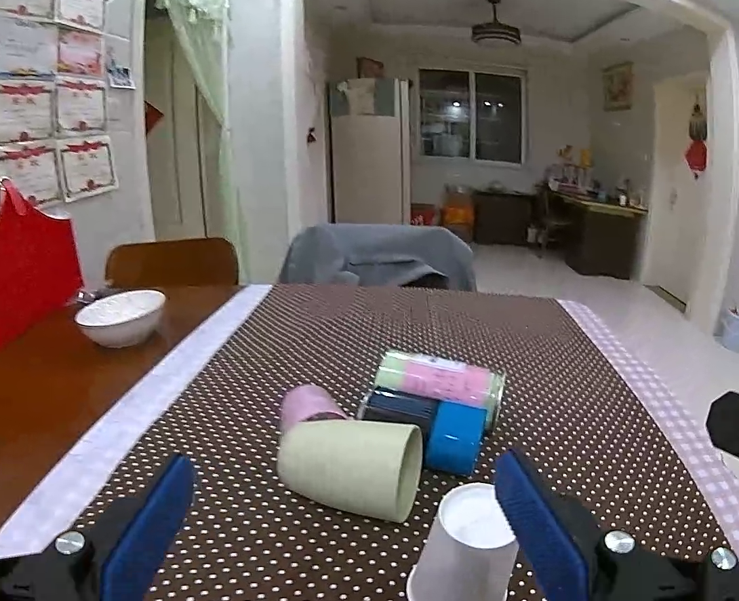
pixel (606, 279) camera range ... 362.5 centimetres
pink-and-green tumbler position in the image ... (441, 378)
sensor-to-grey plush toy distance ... not found
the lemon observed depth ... no lemon in view
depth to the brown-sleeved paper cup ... can't see any brown-sleeved paper cup
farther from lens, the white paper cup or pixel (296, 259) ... pixel (296, 259)
